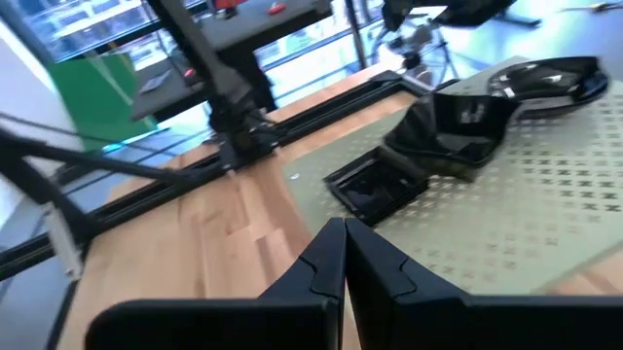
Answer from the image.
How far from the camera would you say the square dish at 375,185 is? 0.261 meters
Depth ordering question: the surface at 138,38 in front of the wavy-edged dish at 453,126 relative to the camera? Nope
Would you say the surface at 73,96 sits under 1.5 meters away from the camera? Nope
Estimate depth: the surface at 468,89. 0.359 meters
